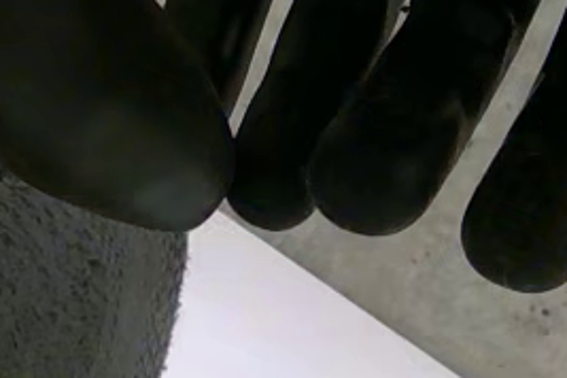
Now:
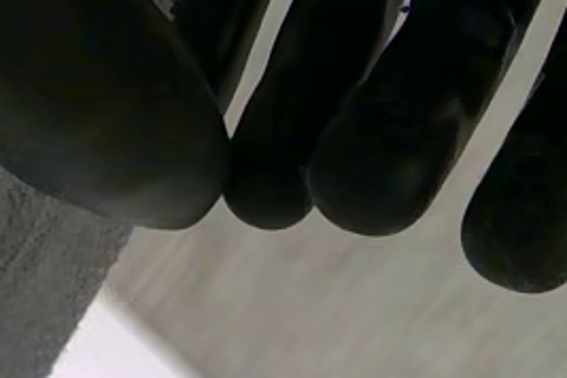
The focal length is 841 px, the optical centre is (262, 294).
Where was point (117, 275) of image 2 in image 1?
hidden
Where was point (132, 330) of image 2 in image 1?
[289, 265]
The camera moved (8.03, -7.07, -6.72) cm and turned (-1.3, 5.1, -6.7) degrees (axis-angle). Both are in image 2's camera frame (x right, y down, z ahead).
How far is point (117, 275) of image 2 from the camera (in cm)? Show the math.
Same point in image 1: hidden, so can't triangulate
Depth ≈ 76.7 cm
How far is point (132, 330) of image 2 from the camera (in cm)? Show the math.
Same point in image 1: (289, 265)
Lens distortion: small
Corrected for the turn = (289, 265) rotated by (1.3, -5.1, 6.7) degrees = (219, 245)
Disparity in x = 219 - 132 = 87 px
Pixels from centre = 219 - 262 = -43 px
Depth = (focal length × move right - pixels from centre × move ahead) / disparity = (841 × 8.03 - (-43) × (-6.72)) / 87 = (6753.23 - 288.96) / 87 = 6464.27 / 87 = 74.3 cm
